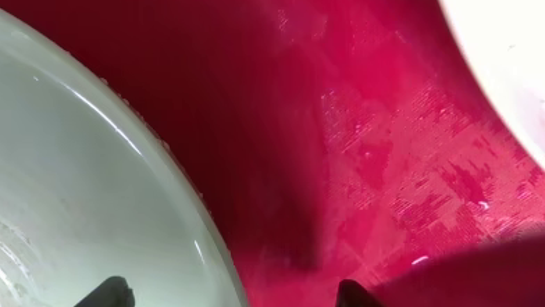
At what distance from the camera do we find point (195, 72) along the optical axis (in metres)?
0.100

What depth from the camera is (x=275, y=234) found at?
109 millimetres

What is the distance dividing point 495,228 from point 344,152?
0.037 meters

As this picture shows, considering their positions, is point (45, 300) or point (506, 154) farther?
point (45, 300)

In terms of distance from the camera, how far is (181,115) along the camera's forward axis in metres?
0.103

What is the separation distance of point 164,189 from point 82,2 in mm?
48

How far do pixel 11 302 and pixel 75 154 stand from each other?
0.164ft

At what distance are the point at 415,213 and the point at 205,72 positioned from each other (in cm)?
5.6

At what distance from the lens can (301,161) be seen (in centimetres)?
10.4

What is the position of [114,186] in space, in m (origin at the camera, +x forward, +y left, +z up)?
(0.109, 0.039, -0.008)

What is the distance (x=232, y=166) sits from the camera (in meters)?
0.105

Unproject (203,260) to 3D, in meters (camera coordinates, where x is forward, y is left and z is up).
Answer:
(0.112, 0.017, -0.026)

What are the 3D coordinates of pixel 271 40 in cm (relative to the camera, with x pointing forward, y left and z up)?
(9.7, 0.0, 2.4)

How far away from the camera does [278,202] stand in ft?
0.350

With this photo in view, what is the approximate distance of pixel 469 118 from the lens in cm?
9.8

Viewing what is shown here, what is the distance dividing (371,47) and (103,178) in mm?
70

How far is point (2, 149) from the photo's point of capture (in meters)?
0.108

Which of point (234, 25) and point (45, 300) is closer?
point (234, 25)

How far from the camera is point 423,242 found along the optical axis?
10.6cm

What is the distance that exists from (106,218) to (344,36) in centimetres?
7.2
